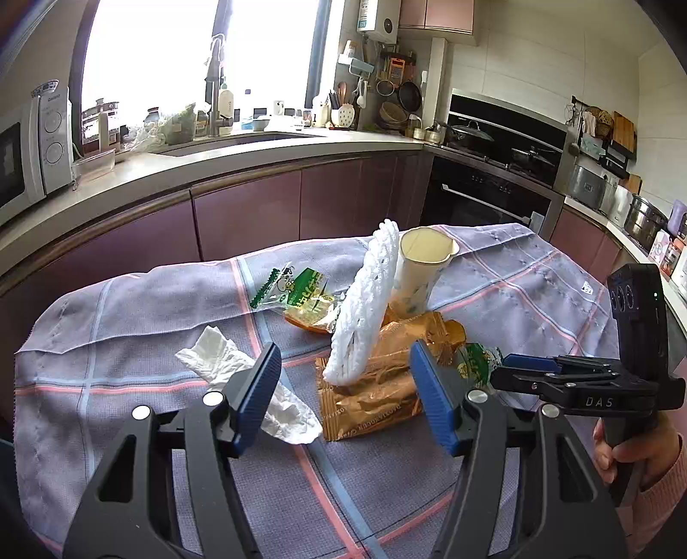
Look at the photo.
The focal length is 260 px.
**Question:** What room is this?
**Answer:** A kitchen

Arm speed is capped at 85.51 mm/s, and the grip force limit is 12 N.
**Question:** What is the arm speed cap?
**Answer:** 85.51 mm/s

**Question:** Which of the point at (544, 341) and the spot at (307, 323) is the camera farther from?
**Answer:** point at (544, 341)

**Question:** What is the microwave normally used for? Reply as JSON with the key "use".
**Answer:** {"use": "heating food"}

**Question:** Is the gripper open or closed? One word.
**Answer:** Open

